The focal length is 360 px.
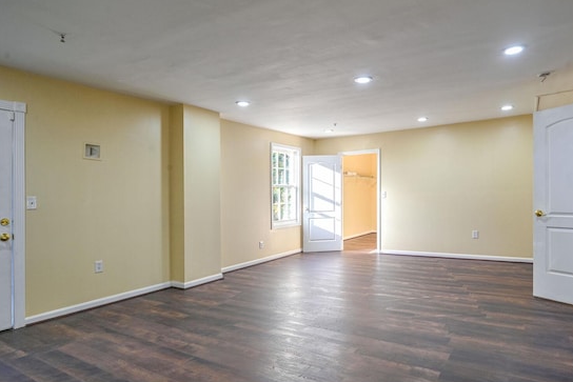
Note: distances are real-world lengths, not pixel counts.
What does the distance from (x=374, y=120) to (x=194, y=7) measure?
4116 mm

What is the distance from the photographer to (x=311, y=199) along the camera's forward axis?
740 cm

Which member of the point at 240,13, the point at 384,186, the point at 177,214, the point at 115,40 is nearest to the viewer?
the point at 240,13

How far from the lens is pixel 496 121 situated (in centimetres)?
597

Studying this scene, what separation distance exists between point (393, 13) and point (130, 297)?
4.11 metres

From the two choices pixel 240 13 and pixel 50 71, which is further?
pixel 50 71

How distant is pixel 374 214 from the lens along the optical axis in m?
11.5

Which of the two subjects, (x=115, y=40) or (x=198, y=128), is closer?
(x=115, y=40)

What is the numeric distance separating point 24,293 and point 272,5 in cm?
343

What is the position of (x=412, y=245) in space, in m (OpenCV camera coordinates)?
(2.41, 1.05, 6.76)

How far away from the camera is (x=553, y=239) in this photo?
3.80m

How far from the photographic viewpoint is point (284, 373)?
8.02ft

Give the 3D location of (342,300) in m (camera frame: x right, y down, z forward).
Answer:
(0.64, 1.24, 4.04)

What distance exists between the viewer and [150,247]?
4.67m

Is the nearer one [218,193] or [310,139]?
[218,193]

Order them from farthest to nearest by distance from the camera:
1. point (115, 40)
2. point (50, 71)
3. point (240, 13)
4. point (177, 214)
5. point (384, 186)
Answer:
point (384, 186) → point (177, 214) → point (50, 71) → point (115, 40) → point (240, 13)

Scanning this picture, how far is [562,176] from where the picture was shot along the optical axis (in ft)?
12.1

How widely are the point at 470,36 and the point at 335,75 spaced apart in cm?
129

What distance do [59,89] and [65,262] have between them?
1.78m

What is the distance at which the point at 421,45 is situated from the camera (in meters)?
2.85

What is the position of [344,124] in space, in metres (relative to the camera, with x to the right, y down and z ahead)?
(1.02, -1.15, 6.24)

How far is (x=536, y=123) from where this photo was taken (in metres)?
3.91

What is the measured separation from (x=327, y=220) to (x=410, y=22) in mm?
5325
